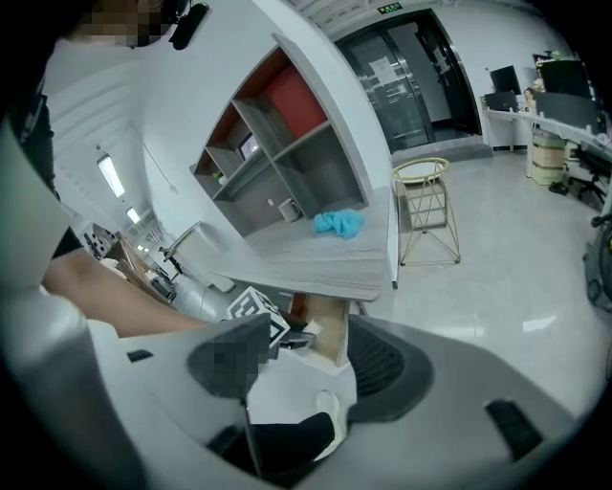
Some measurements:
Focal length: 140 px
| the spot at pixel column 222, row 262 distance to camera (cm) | 82.7 |
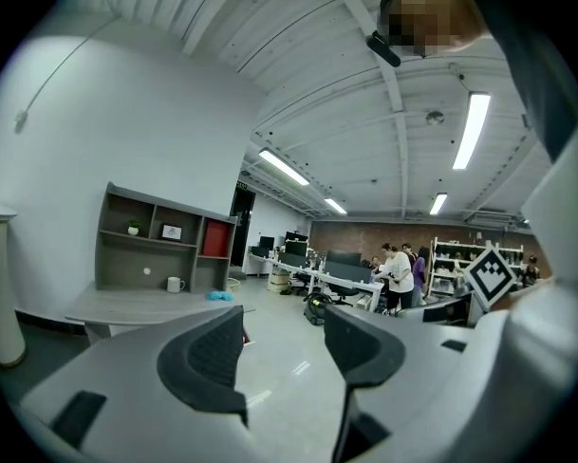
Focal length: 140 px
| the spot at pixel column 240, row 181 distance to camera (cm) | 336.5 |
